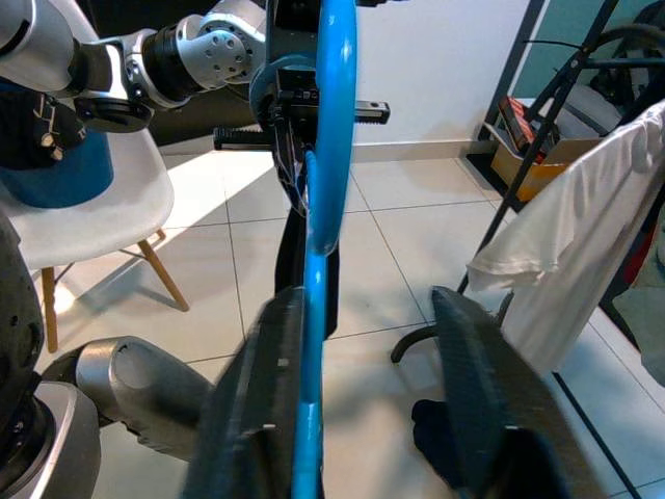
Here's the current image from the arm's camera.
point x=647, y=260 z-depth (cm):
54
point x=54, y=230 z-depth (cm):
92
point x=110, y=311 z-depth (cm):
117
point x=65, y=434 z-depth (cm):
35
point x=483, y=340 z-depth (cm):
8
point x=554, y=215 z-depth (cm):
56
